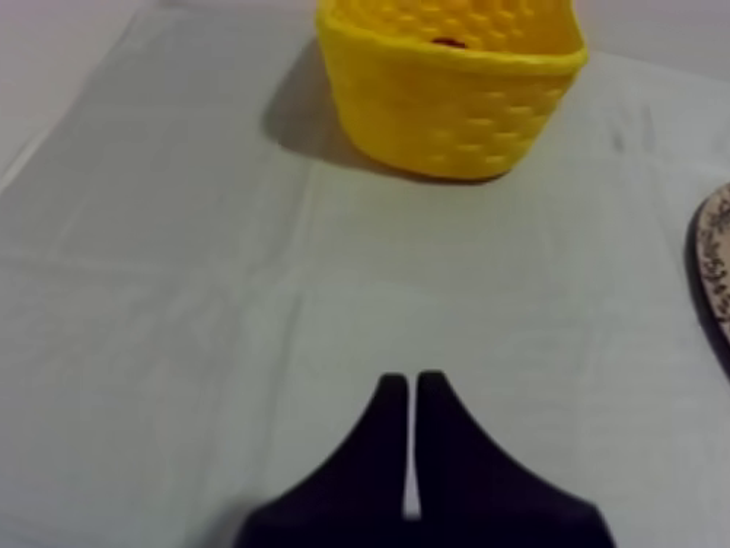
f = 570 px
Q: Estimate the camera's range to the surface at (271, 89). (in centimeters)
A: That's 49.5 cm.
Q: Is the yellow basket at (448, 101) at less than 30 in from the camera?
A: Yes
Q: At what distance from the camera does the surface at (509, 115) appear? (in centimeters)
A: 36.3 cm or so.
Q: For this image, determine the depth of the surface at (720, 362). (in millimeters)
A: About 315 mm.
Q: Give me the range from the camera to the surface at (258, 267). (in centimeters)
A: 35.2 cm.
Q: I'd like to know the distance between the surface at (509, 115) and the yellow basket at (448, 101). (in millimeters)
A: They're about 45 mm apart.
